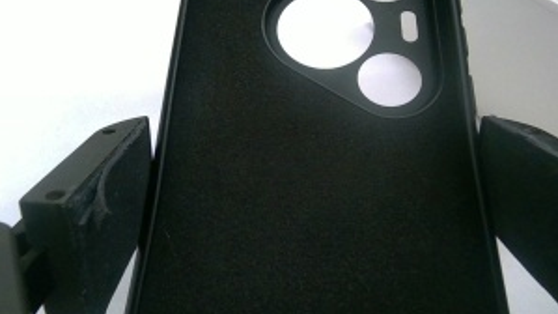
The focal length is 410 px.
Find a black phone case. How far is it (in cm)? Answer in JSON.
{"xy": [318, 245], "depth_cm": 8.5}
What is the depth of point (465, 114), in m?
0.089
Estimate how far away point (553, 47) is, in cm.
24.8
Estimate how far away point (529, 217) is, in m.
0.072
